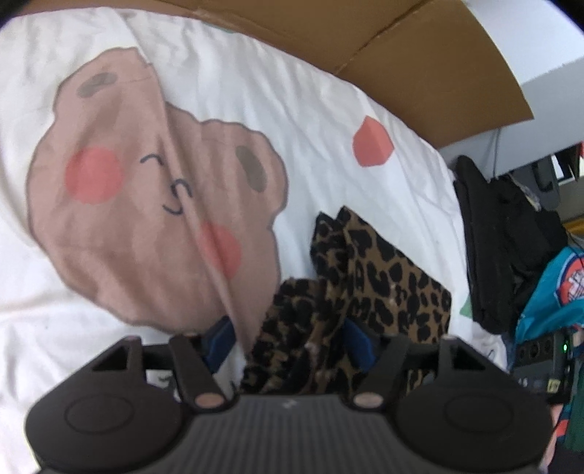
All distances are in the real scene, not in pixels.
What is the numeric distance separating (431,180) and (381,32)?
0.661 feet

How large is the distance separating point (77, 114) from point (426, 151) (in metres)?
0.37

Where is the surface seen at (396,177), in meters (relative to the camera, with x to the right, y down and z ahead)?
(0.109, -0.080, 0.248)

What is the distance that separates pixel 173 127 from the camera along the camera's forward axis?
14.2 centimetres

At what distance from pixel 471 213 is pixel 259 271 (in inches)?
13.69

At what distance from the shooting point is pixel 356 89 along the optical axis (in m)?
0.27

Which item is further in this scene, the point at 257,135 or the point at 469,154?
the point at 469,154

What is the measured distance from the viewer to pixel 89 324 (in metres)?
0.10

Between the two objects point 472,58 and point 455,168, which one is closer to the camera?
point 472,58

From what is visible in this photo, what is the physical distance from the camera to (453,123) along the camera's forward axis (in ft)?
1.06

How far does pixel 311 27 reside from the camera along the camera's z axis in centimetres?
25.4

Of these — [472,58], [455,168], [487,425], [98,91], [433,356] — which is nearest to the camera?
[487,425]

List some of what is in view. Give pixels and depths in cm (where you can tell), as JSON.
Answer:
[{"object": "teal bag", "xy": [555, 292]}, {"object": "cardboard sheet", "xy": [402, 47], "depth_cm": 24.7}, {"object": "leopard-print garment", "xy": [383, 277]}, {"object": "white bedsheet", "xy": [237, 95], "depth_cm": 17.3}]

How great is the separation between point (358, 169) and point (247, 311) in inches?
6.00

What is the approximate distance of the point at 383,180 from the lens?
0.770 ft

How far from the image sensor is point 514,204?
0.45 meters

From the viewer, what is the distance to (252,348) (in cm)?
13.6

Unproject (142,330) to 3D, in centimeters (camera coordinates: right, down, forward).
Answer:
(-6.7, 3.4, 11.1)
